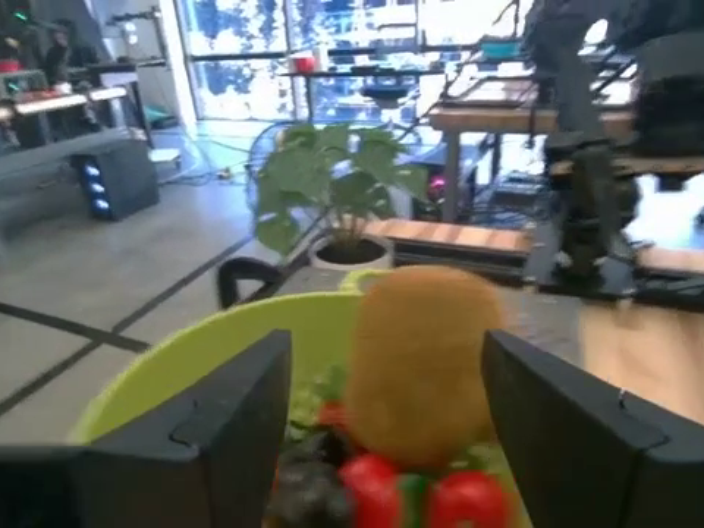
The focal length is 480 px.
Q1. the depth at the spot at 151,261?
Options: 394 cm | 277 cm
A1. 277 cm

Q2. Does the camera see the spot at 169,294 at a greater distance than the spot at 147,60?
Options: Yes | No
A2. No

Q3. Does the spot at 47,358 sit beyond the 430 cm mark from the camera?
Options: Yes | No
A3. No

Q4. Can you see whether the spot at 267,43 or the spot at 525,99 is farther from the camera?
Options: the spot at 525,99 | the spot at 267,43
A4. the spot at 267,43

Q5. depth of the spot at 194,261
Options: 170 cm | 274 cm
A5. 274 cm

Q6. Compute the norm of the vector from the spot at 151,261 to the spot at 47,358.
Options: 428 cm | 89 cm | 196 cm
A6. 89 cm

